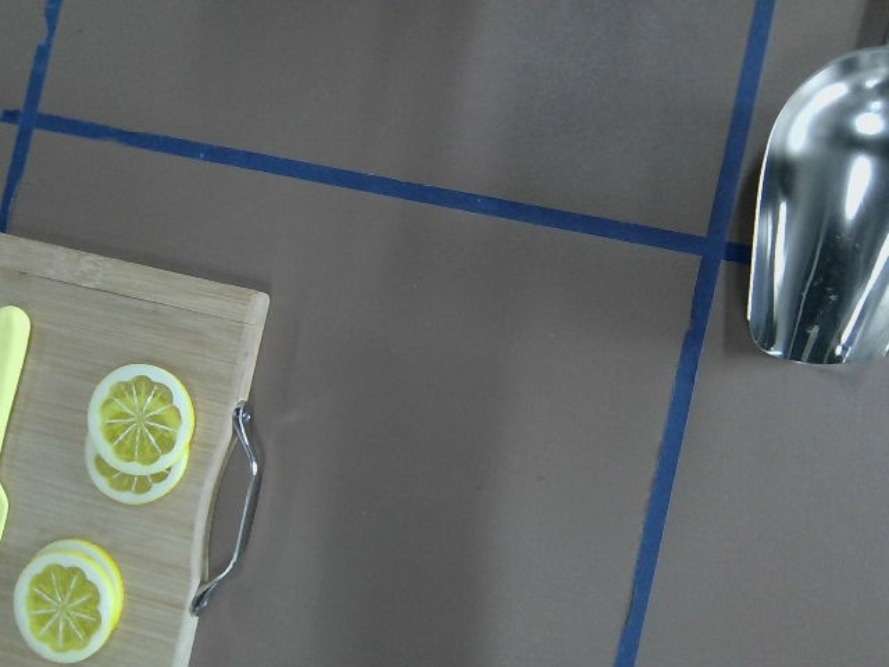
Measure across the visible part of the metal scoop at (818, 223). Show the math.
True span ≈ 13.8 cm
Endpoints: (818, 72), (818, 363)
Span in pixels = 363 - 72 = 291 px
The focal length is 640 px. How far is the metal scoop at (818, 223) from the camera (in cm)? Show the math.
Depth = focal length * true span / span in pixels = 640 * 13.8 / 291 = 30.4 cm
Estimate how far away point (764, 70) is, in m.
0.338
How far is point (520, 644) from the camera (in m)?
0.344
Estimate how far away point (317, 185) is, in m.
0.363
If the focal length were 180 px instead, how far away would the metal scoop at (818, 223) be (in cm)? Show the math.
Depth = focal length * true span / span in pixels = 180 * 13.8 / 291 = 8.5 cm
